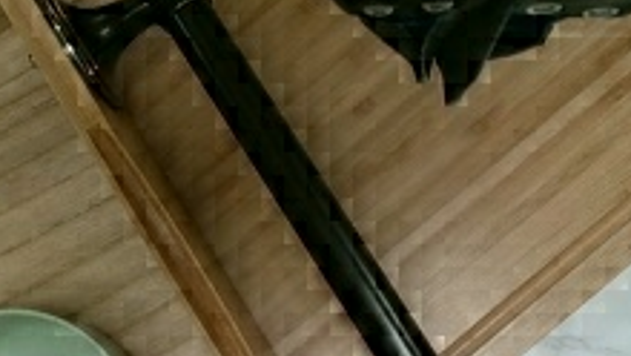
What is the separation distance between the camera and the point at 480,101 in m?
0.445

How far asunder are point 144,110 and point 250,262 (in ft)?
0.307

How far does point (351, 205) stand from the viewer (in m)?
0.439

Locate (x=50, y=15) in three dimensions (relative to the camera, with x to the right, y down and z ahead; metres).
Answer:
(-0.110, -0.067, 0.366)

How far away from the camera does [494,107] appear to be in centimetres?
44.4

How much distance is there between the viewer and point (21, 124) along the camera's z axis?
43.0 cm

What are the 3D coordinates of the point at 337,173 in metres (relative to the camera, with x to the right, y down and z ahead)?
(0.011, -0.002, 0.441)

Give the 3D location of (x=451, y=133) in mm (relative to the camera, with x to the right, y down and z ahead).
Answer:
(67, -22, 443)

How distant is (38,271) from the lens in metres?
0.418

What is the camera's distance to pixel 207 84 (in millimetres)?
384

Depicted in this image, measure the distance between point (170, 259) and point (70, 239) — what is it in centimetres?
10.0

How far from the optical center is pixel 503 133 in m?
0.442

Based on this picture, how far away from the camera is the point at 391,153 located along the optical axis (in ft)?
1.450

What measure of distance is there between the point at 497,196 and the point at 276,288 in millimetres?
116

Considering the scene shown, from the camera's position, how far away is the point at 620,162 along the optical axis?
437 mm

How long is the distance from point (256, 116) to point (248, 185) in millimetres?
70

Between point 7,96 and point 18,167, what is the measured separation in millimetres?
37
